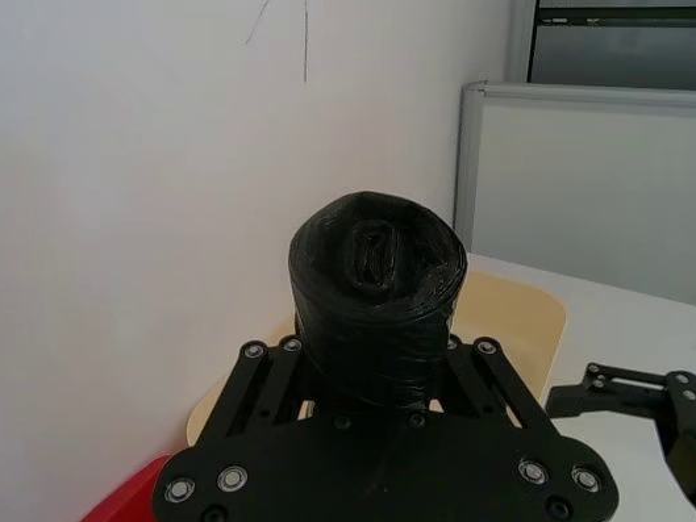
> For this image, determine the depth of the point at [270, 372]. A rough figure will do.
142 mm from the camera.
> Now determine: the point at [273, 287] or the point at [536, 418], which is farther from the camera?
The point at [273, 287] is further.
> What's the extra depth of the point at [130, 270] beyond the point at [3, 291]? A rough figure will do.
70 mm behind.
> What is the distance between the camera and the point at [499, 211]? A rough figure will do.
Its depth is about 870 mm.
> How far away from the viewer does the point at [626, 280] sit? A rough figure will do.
Roughly 817 mm.
